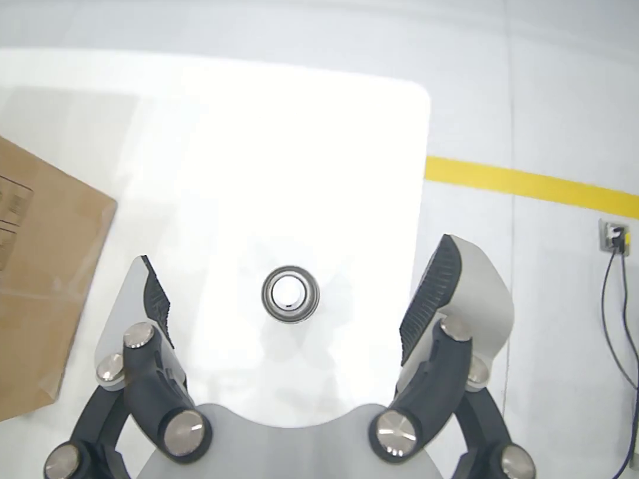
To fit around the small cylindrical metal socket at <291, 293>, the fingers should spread 4.2 centimeters.
